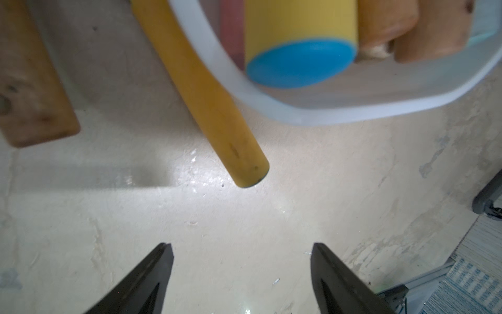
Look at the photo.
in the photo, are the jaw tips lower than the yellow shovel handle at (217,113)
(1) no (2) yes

2

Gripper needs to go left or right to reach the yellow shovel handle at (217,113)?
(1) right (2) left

2

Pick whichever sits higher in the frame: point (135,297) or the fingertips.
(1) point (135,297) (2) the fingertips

2

